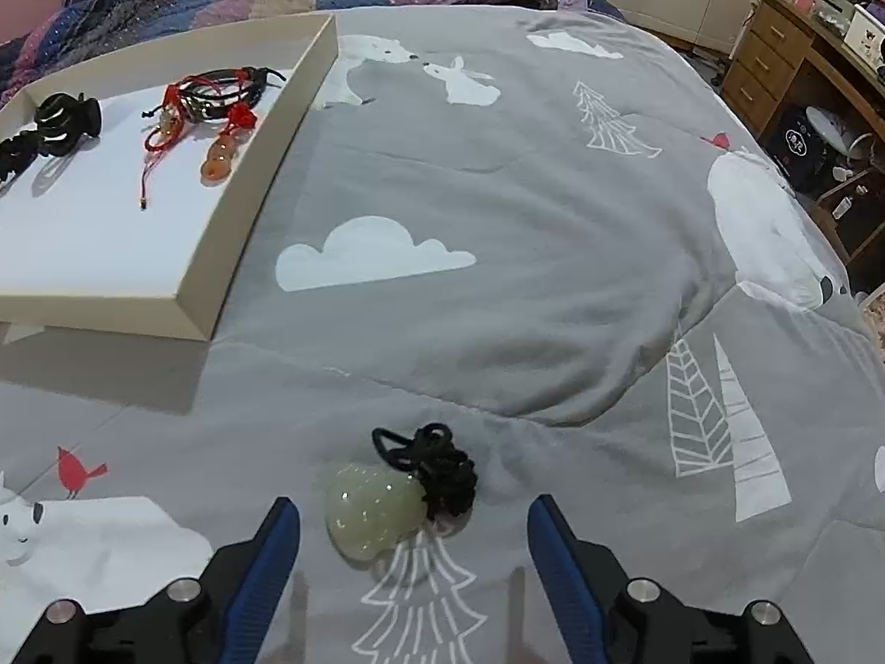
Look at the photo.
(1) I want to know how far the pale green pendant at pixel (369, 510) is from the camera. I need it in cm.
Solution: 14.3 cm
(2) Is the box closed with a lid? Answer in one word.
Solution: No
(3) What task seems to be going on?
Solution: The gripper seems to be picking up a pendant, perhaps to put it in the box with the other jewellery.
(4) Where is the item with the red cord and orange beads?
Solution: It is in the shallow open box with the white inside.
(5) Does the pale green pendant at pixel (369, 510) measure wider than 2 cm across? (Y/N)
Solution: Y
